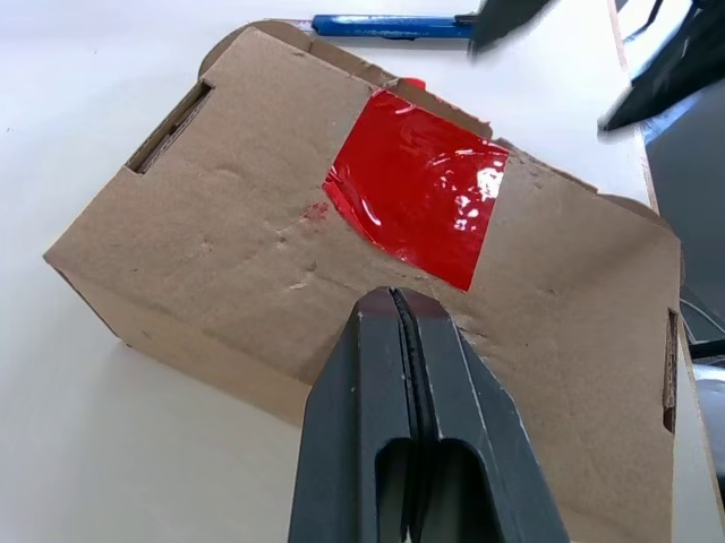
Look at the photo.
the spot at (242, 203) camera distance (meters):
0.11
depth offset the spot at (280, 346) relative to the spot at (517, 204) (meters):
-0.03
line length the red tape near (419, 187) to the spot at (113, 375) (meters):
0.10
